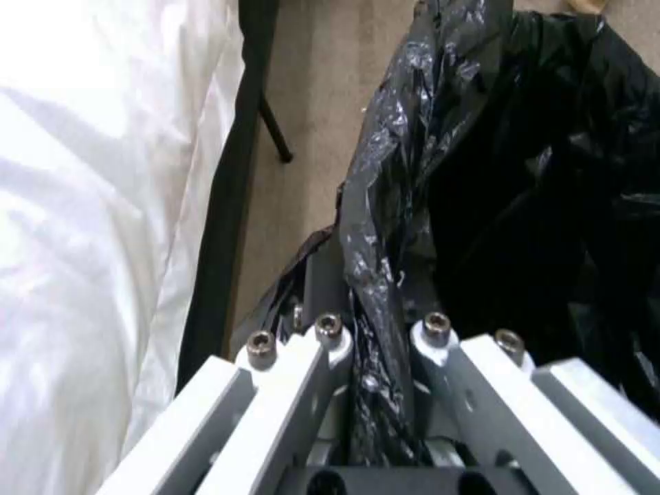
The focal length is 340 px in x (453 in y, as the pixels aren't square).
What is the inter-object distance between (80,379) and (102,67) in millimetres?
175

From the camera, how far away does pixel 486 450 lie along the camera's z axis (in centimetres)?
7.6

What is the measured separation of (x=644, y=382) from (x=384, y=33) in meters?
0.958

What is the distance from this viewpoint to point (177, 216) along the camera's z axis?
0.338 m

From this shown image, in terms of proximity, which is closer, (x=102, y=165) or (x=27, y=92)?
(x=27, y=92)

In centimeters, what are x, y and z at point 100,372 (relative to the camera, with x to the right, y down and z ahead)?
(-16.6, 6.9, 23.9)

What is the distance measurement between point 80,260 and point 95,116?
0.082m

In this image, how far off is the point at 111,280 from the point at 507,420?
0.911 ft

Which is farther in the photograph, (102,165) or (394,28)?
(394,28)

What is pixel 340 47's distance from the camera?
102.0cm

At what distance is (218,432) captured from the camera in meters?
0.074

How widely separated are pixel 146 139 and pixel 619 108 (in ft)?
1.080

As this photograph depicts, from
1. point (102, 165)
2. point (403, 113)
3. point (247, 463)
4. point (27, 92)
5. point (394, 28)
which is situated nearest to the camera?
point (247, 463)

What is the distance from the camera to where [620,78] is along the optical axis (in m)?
0.149

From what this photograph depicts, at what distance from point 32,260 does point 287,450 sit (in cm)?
22.0

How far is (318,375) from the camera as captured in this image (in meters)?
0.082

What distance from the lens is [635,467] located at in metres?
0.059

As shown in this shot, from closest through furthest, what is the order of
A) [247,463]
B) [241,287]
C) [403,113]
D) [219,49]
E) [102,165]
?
1. [247,463]
2. [403,113]
3. [102,165]
4. [219,49]
5. [241,287]

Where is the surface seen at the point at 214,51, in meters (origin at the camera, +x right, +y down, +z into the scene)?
(-0.140, -0.178, 0.405)

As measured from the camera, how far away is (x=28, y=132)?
204 millimetres

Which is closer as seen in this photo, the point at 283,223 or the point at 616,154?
the point at 616,154

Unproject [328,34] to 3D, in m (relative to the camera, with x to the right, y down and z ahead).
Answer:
(-0.004, -0.511, 1.073)

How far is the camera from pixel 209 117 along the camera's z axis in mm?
390
